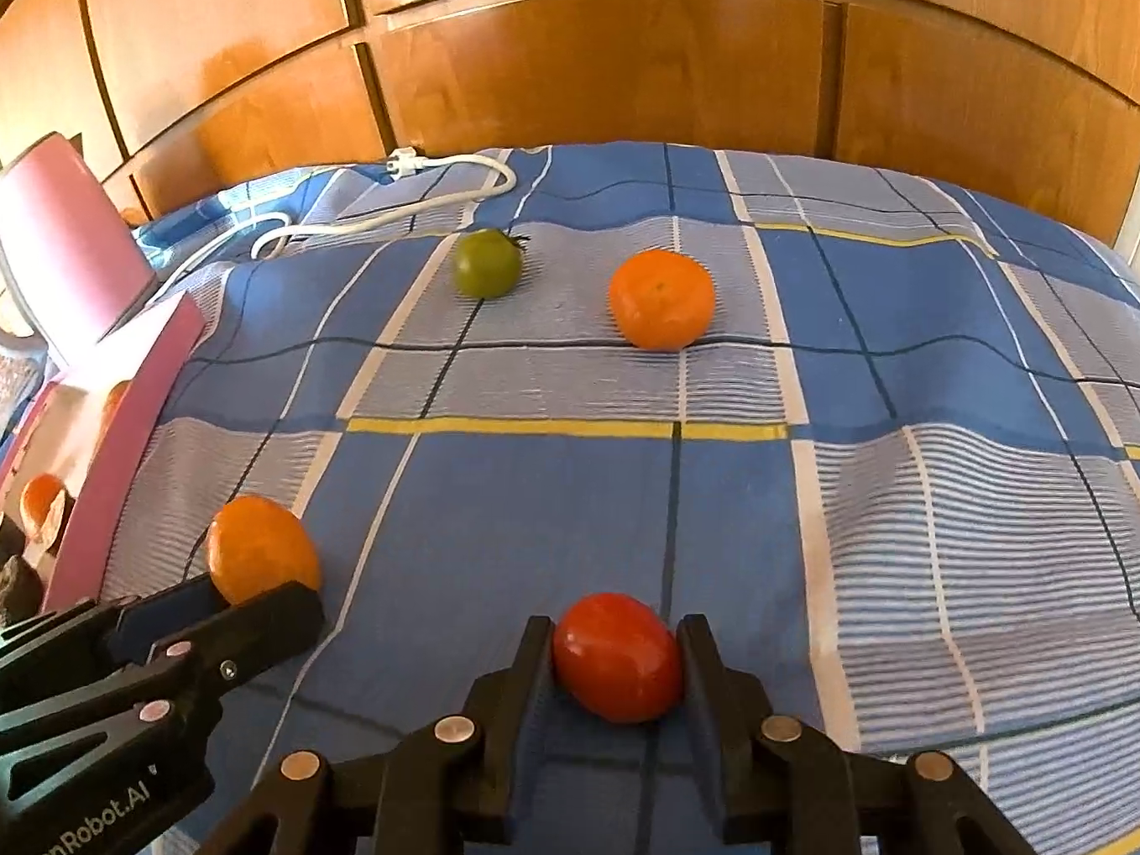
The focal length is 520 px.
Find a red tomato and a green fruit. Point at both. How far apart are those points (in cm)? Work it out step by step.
Red tomato: at (614, 651), depth ≈ 10.4 cm
Green fruit: at (488, 261), depth ≈ 21.2 cm
Difference in the image plane ≈ 14.7 cm
Depth difference = 21.2 - 10.4 = 10.8 cm
Total distance = √(difference in the image plane² + depth difference²) = √(14.7² + 10.8²) = 18.2 cm
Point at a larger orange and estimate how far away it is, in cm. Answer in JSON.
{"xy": [259, 549], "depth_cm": 11.9}
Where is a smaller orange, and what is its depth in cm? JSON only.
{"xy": [661, 295], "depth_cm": 17.3}
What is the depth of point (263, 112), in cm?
31.2
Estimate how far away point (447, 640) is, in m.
0.13
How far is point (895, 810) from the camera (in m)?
0.06
